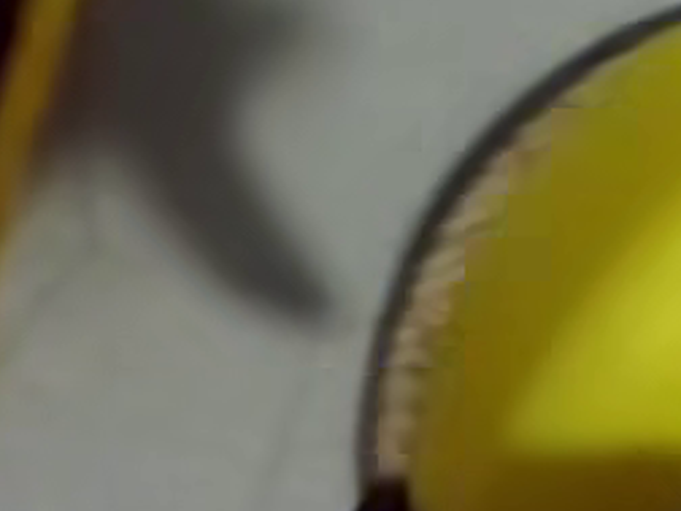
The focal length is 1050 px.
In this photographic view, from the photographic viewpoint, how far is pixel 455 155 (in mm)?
336

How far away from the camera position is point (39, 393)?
34.4cm

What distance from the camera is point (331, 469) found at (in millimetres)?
357

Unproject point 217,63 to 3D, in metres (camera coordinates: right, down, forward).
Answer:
(-0.039, -0.060, 0.324)

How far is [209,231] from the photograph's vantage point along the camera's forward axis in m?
0.34

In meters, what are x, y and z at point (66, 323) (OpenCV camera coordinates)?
(-0.092, 0.023, 0.340)

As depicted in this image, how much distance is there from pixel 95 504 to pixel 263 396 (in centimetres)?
7.3

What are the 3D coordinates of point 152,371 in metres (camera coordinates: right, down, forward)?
(-0.063, 0.039, 0.346)

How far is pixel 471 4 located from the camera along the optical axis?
1.069 ft

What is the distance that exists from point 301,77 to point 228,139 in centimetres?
3.0

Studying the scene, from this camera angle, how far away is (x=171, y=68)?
0.32 metres

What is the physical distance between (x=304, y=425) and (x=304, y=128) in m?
0.10

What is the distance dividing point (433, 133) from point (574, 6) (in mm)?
62

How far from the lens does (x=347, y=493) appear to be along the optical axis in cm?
35.9

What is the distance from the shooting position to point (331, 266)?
0.34m

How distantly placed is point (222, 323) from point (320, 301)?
3.3cm

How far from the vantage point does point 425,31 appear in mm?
327

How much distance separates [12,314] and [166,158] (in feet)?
0.25
